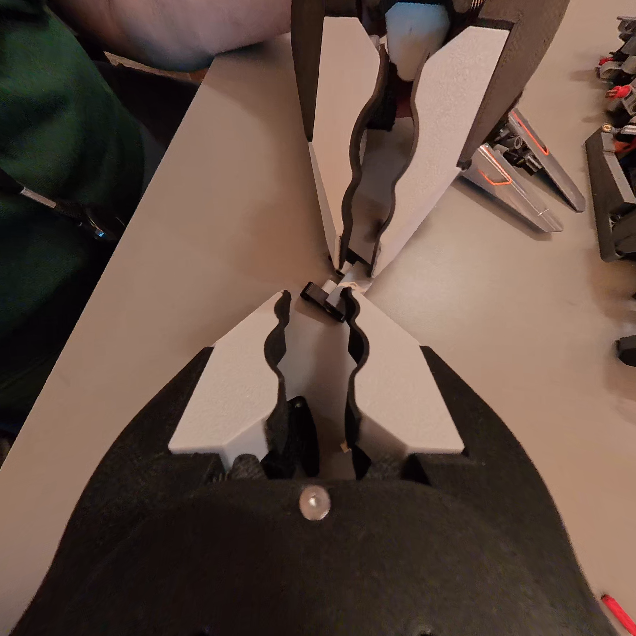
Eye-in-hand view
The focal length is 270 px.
Which is further off, the point at (537, 57) or the point at (215, 313)? Answer: the point at (215, 313)
How far is the red pin @ (616, 612) away from the point at (28, 541)? A rough figure will do. Answer: 283 mm
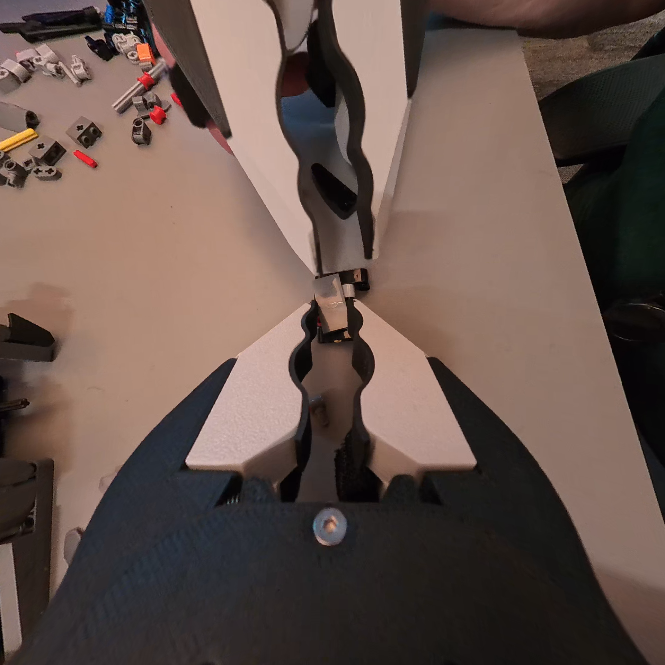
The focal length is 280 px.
How far is the point at (334, 154) away from the small grey-and-black assembly @ (333, 309)? A rough figure will do. Answer: 116 mm
